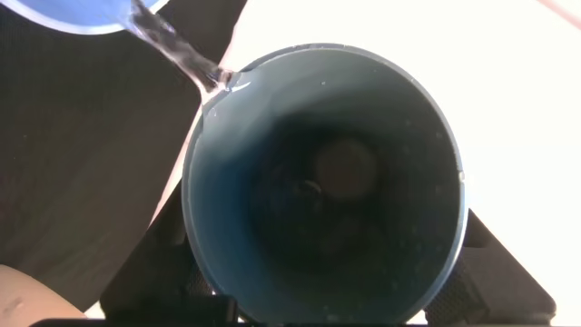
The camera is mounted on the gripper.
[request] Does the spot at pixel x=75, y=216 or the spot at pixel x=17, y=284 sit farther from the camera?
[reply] the spot at pixel x=75, y=216
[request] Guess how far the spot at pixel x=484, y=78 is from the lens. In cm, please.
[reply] about 38.7 centimetres
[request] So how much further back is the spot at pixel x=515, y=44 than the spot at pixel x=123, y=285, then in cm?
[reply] about 31.3 centimetres
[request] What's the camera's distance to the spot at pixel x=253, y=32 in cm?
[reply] about 38.7 centimetres
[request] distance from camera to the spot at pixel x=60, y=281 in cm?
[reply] about 42.0 centimetres
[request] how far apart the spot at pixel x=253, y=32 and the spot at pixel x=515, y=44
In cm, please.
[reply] about 34.4 centimetres
